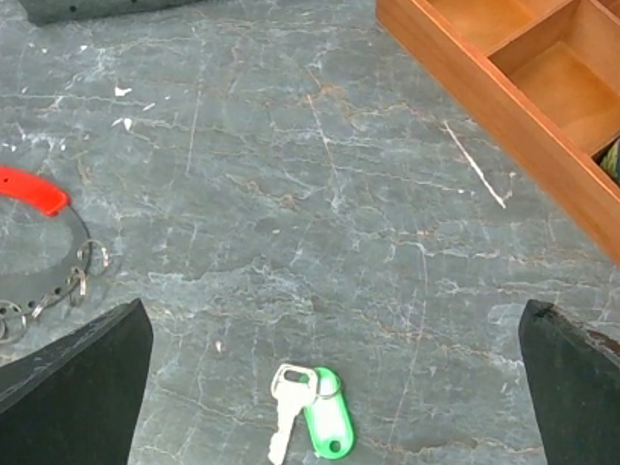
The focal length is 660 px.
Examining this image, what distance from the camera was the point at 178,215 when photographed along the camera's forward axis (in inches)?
15.67

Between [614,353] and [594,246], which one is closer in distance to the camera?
[614,353]

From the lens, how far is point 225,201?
400 millimetres

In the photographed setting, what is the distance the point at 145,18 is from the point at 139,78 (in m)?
0.05

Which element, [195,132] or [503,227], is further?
[195,132]

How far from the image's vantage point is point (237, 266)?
384 mm

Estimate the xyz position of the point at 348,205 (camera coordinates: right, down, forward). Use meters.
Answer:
(0.024, -0.016, 0.396)

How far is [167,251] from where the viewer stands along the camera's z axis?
39.0 cm

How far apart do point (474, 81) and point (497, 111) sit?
23 millimetres

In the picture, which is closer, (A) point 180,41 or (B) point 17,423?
(B) point 17,423

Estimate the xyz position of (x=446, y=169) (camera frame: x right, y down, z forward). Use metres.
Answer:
(0.085, -0.039, 0.404)

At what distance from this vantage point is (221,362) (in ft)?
1.19

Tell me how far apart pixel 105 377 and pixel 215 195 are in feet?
0.94

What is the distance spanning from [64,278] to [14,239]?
42 millimetres

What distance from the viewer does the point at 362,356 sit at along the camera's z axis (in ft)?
1.18

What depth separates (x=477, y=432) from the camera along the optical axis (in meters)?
0.34

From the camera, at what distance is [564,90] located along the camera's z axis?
0.42m

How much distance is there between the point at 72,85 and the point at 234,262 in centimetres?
16.7

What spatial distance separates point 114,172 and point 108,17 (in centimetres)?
12.0

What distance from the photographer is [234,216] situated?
397 millimetres

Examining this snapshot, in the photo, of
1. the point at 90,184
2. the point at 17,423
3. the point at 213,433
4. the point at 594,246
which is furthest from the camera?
the point at 90,184

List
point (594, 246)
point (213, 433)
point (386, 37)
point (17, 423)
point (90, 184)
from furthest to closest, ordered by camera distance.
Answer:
point (386, 37) → point (90, 184) → point (594, 246) → point (213, 433) → point (17, 423)

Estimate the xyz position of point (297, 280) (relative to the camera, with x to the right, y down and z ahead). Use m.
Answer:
(-0.007, 0.028, 0.379)
